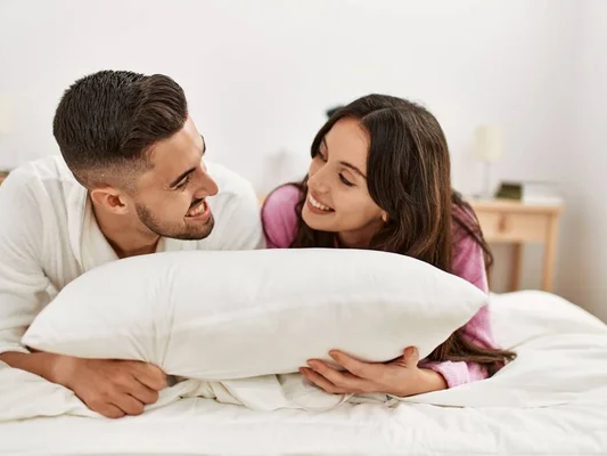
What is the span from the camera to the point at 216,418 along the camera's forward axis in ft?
2.90

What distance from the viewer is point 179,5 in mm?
2382

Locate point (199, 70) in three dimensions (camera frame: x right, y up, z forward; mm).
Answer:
(-428, 652, 2449)

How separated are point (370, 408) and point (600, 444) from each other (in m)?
0.34

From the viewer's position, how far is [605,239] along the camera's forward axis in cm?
236

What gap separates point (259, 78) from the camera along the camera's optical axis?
8.41 feet

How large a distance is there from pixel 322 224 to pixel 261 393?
1.29 feet

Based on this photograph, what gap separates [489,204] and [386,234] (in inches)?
52.3

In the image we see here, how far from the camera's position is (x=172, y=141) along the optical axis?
3.21ft

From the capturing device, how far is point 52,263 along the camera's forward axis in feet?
3.56

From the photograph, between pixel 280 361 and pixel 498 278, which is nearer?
pixel 280 361

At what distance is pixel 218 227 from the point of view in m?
1.16

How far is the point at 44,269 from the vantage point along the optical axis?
1.09 meters

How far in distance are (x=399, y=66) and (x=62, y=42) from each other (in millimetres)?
1435

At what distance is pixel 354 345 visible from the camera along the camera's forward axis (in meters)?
0.91

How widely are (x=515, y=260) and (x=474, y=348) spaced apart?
6.15ft

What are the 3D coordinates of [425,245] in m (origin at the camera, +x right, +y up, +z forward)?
(0.24, -0.03, 1.15)

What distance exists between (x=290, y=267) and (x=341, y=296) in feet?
0.31

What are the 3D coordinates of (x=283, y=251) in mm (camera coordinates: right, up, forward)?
(-33, -38, 968)

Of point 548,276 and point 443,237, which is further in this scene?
point 548,276

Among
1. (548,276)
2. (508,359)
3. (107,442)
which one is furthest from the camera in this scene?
(548,276)

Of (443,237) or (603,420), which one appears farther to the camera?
(443,237)

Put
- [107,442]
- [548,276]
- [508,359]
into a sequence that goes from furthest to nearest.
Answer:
[548,276]
[508,359]
[107,442]
